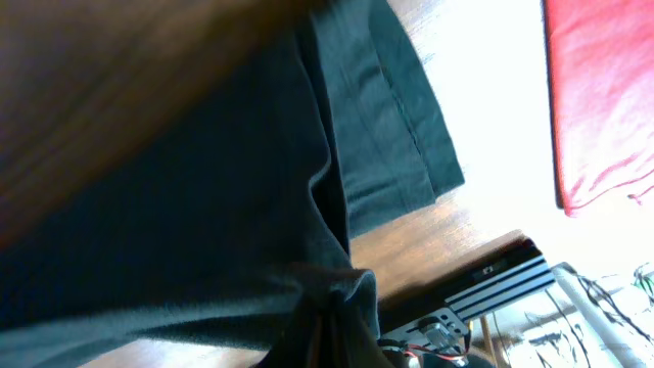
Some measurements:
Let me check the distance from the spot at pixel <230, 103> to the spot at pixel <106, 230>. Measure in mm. 143 mm
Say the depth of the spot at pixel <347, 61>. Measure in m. 0.205 m
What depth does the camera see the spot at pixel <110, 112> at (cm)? 21.3 cm
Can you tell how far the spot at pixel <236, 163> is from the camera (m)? 0.232 m
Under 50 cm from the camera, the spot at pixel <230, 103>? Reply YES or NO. YES
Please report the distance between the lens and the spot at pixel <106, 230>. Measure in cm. 25.3 cm
